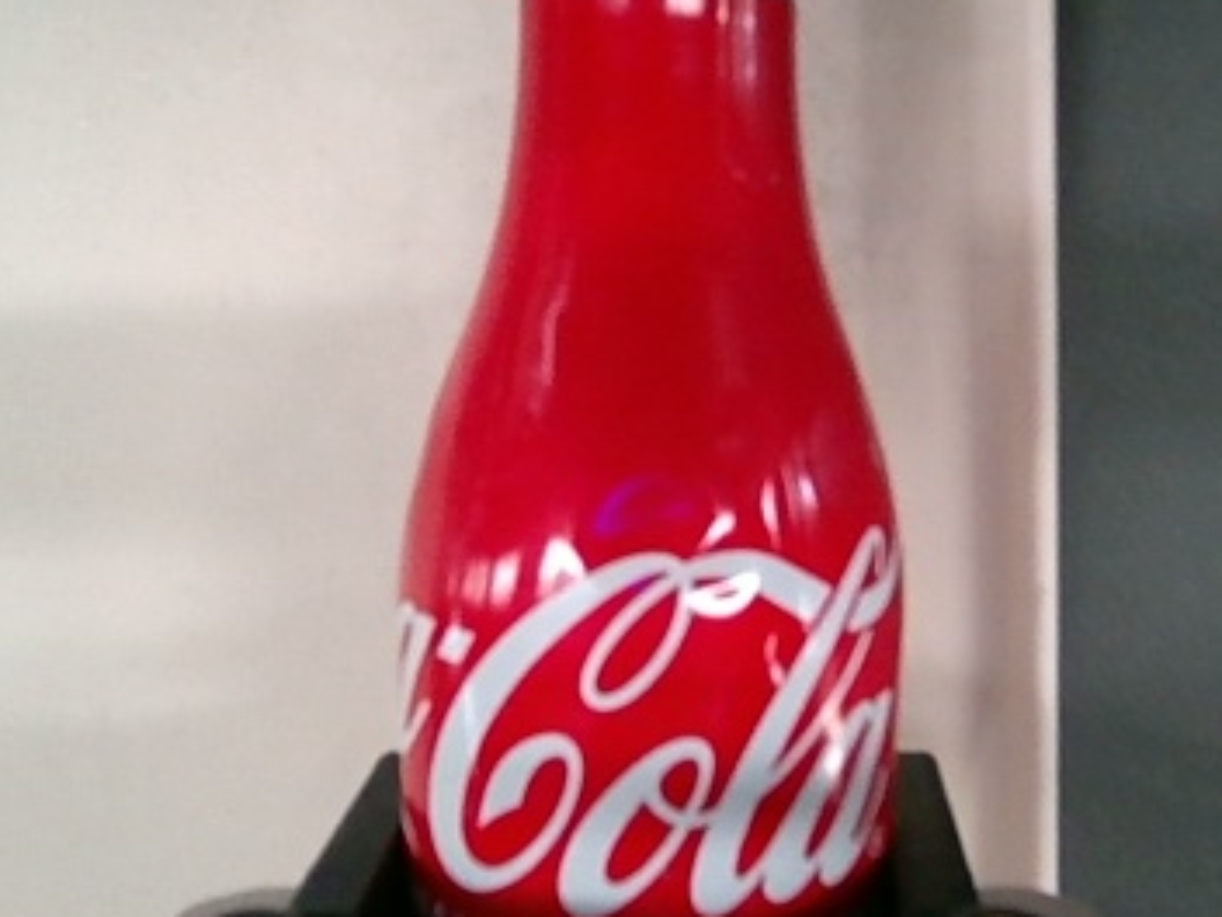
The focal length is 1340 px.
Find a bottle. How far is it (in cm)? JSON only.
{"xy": [650, 581], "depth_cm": 11.8}
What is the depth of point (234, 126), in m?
0.192
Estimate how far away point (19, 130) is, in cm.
19.3
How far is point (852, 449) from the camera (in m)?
0.128
